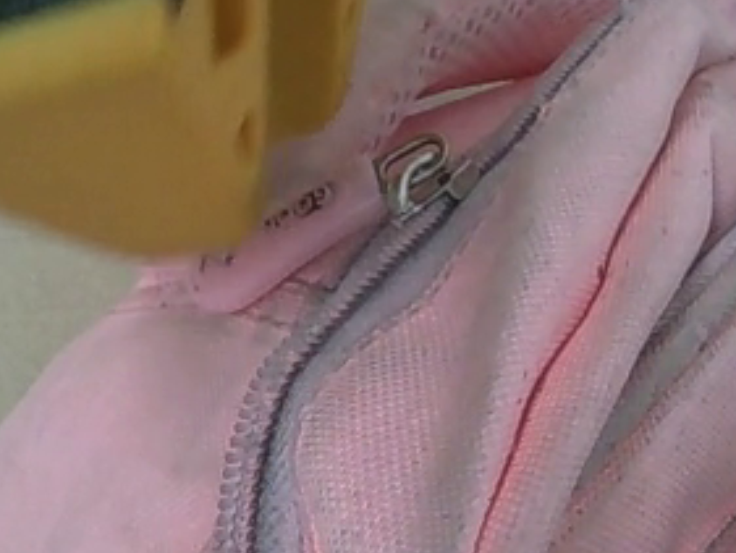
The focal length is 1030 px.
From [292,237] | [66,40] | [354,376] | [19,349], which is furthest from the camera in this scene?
[19,349]

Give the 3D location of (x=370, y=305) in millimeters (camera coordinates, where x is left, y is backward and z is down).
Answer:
(0, -103, 3)

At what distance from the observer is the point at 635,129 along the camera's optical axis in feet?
0.403

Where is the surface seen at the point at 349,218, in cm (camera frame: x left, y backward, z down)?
(0.2, -13.6, -0.7)

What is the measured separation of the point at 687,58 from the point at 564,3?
0.035 meters

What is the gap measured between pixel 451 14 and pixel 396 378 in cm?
9.0

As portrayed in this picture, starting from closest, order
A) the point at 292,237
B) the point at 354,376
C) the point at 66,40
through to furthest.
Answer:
1. the point at 66,40
2. the point at 354,376
3. the point at 292,237

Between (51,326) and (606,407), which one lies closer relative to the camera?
(606,407)

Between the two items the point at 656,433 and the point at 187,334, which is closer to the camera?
the point at 656,433

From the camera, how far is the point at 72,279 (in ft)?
0.740

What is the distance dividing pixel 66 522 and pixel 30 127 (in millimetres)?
71

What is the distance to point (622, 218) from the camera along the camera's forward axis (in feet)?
0.384

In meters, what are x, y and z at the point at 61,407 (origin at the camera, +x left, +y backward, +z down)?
(0.043, -0.146, 0.019)

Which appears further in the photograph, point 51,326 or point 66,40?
point 51,326

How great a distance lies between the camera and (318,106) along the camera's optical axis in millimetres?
144

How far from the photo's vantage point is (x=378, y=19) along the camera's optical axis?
0.547 feet

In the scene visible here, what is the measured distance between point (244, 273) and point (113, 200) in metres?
0.044

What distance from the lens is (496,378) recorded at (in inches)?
3.71

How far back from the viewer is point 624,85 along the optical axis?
0.127 meters

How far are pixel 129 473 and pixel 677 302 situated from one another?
7.1cm

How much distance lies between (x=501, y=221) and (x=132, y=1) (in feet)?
0.166

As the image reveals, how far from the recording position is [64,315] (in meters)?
0.222

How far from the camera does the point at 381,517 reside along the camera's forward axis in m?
0.086
